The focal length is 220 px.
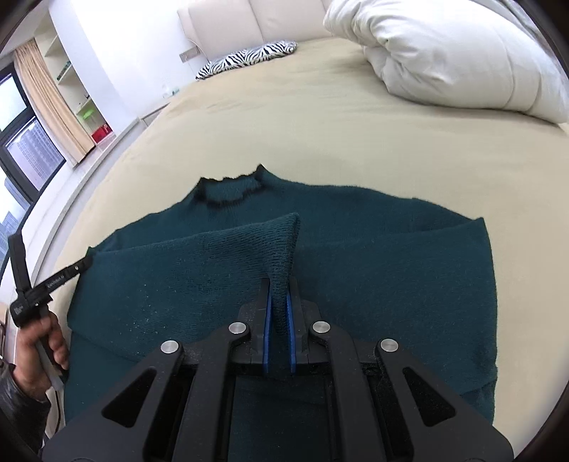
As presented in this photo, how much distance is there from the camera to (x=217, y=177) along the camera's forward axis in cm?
33.5

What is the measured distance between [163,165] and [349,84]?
47.9 centimetres

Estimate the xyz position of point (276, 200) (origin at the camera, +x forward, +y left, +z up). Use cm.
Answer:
(25.2, 0.1, 3.4)

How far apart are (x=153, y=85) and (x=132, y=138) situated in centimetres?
60.1

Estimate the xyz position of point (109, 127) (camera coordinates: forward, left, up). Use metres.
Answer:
(1.630, 1.735, 1.069)

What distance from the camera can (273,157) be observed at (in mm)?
322

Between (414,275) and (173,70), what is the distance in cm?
225.0

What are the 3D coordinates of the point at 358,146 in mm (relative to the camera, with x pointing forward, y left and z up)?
(281, -112, 117)

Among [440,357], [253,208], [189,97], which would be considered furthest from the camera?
[189,97]

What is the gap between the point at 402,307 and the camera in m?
0.142

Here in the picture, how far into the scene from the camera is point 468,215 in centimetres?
17.4

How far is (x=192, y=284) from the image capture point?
19.3 cm

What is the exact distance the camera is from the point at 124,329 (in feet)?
0.653

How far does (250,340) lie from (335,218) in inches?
6.46

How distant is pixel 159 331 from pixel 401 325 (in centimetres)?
21.5

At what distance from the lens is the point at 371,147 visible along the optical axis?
272 mm

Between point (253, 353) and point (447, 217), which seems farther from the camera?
point (447, 217)

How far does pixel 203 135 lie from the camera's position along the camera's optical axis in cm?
46.3

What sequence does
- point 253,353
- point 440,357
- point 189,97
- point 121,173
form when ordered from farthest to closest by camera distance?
point 189,97 → point 121,173 → point 440,357 → point 253,353

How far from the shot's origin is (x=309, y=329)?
0.264 feet

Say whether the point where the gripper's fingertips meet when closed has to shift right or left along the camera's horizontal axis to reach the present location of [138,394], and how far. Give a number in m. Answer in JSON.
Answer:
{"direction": "left", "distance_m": 0.046}

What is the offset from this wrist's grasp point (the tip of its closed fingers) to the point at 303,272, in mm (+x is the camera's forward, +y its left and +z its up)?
(54, -20, 2)

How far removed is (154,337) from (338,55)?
1029 millimetres

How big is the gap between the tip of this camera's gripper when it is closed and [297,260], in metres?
0.066

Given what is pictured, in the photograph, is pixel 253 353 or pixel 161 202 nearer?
pixel 253 353

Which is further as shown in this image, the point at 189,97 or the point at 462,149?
the point at 189,97

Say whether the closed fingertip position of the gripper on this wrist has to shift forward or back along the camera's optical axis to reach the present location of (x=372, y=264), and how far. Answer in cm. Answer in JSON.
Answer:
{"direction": "forward", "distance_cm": 4.3}
